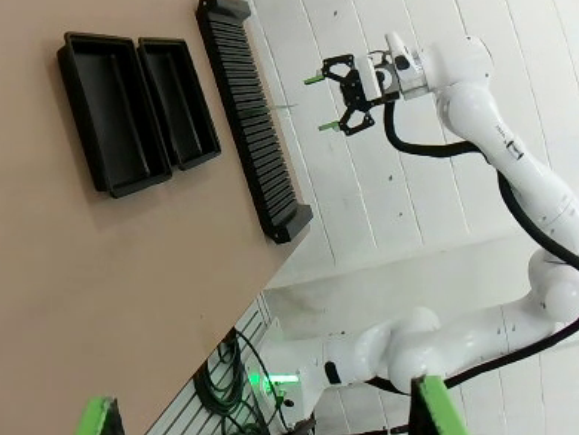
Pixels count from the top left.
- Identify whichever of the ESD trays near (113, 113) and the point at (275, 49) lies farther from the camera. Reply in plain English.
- The point at (275, 49).
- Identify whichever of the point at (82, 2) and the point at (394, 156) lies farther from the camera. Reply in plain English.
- The point at (394, 156).
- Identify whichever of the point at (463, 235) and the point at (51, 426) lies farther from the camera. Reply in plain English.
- The point at (463, 235).
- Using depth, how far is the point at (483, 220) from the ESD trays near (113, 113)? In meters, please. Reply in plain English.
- 1.75 m or so.
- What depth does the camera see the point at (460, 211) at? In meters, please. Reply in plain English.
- Roughly 2.08 m from the viewpoint.
